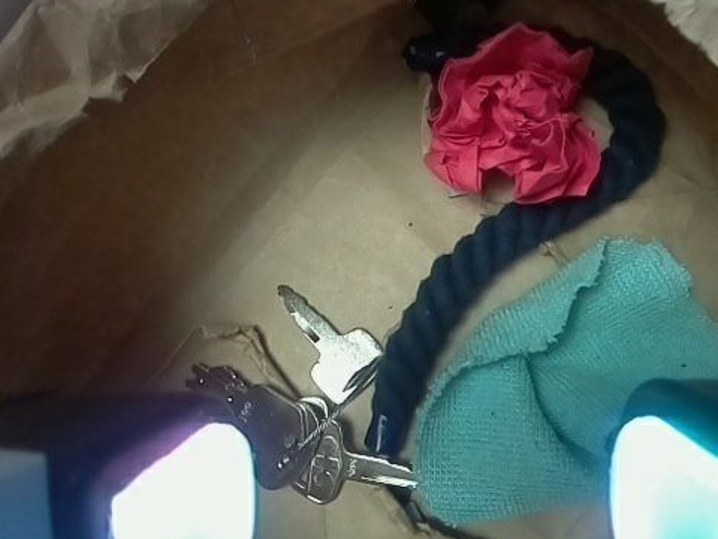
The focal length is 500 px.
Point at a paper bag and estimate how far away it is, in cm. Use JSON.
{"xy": [141, 171], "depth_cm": 16.1}
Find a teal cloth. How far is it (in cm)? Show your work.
Pixel: (590, 373)
Opposite edges: (419, 500), (693, 300)
Apparent size = √((693 − 419)² + (500 − 300)²) = 339 px
True size ≈ 11.2 cm
Distance from the camera = focal length × true size ÷ apparent size = 500 × 11.2 ÷ 339 = 16.5 cm
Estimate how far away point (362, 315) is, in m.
0.19
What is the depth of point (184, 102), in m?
0.16
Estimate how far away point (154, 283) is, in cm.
18.4
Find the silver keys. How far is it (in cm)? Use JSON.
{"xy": [311, 403], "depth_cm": 17.8}
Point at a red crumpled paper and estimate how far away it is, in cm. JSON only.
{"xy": [512, 114], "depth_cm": 14.7}
